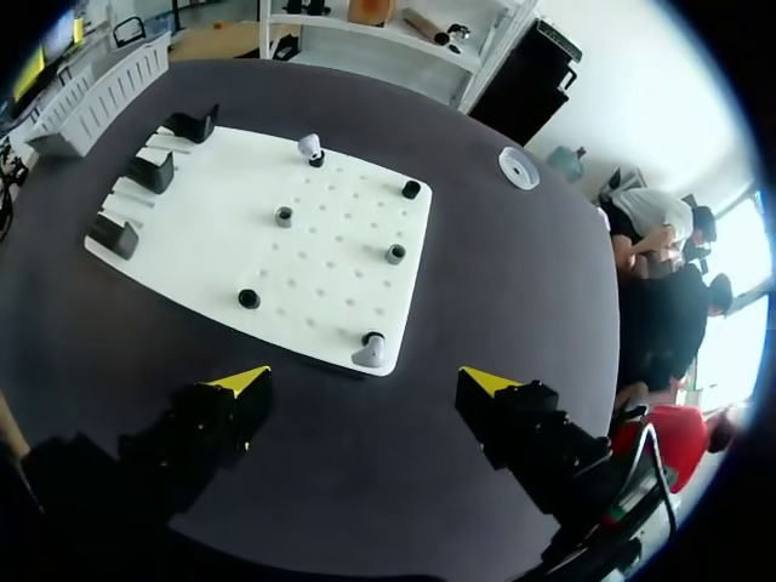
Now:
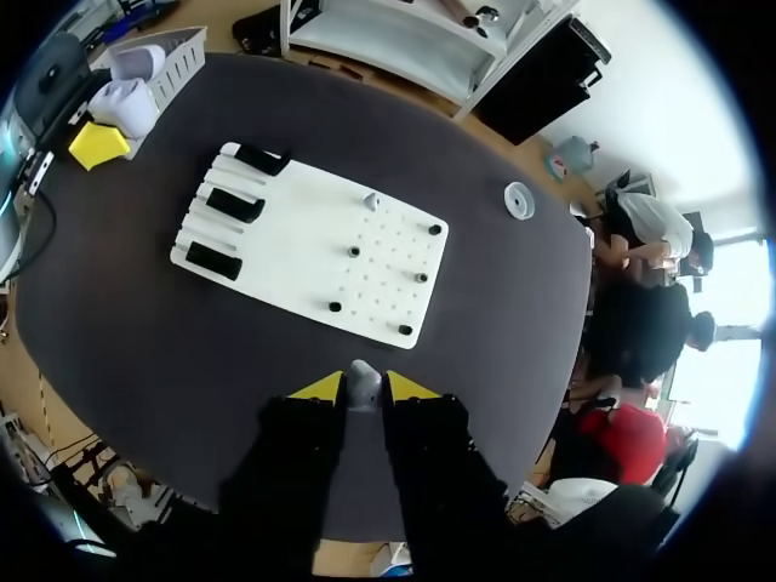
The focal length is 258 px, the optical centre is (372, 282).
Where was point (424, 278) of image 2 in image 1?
[400, 253]
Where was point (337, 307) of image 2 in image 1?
[252, 300]
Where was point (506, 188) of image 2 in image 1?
[500, 155]
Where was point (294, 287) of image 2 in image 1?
[196, 272]
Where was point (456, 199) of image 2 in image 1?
[438, 163]
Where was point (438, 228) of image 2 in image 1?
[415, 187]
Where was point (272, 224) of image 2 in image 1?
[186, 193]
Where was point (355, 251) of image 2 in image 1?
[286, 215]
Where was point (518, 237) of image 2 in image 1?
[528, 213]
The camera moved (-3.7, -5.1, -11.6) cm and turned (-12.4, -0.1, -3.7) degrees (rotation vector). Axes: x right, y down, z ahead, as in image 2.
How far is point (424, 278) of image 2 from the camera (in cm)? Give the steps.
In image 1: (400, 253)
Lens distortion: small
Corrected for the turn = (400, 253) rotated by (12.4, 0.1, 3.7) degrees = (406, 196)
Parallax in y = 196 - 278 = -82 px
Pixels from centre = 196 - 282 = -86 px
Depth = (focal length × move down - pixels from centre × move ahead) / parallax = (258 × (-5.1) - (-86) × (-11.6)) / (-82) = (-1315.8 - 997.6) / (-82) = -2313.4 / (-82) = 28.2 cm
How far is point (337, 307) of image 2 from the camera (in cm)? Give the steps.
In image 1: (252, 300)
Lens distortion: too large to triangulate
Estimated depth ≈ 25.8 cm
